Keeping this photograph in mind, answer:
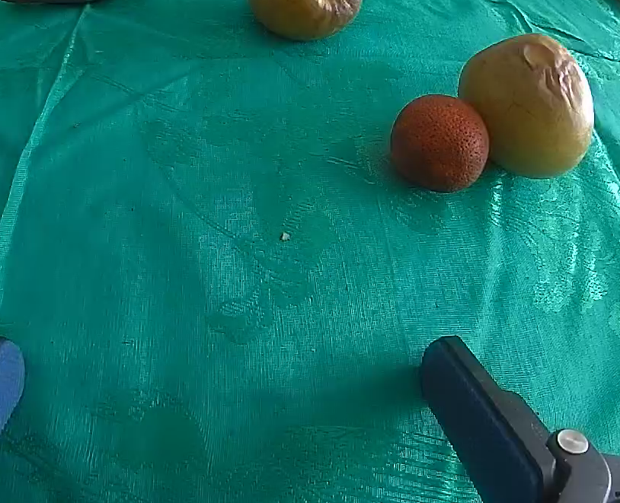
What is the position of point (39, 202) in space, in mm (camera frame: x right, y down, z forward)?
(-82, -14, 126)

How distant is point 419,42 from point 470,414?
0.166 meters

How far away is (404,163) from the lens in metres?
0.142

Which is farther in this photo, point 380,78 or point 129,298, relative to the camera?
point 380,78

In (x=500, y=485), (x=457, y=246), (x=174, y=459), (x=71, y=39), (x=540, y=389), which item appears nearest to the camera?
(x=500, y=485)

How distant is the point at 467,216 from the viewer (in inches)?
5.82

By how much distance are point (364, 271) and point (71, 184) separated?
0.093 m

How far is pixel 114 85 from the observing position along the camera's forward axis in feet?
0.511

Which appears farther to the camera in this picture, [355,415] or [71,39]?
[71,39]

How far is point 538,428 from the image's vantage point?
0.078 meters

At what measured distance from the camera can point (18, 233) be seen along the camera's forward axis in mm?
119

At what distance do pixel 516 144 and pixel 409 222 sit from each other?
0.147 ft

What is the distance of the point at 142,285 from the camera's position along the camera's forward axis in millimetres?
119

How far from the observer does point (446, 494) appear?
103 millimetres

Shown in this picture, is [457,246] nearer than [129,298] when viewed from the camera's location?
No

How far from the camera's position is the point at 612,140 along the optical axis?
187 mm

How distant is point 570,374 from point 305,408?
0.082 m

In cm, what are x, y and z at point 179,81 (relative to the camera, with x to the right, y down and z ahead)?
(-4.7, -6.3, 16.1)

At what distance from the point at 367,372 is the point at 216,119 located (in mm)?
96

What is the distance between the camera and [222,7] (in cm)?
19.1

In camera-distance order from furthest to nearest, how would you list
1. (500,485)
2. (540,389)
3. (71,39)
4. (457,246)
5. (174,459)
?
(71,39) → (457,246) → (540,389) → (174,459) → (500,485)

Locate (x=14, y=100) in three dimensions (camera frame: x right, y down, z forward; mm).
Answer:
(-111, -57, 146)

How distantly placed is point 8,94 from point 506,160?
0.185m
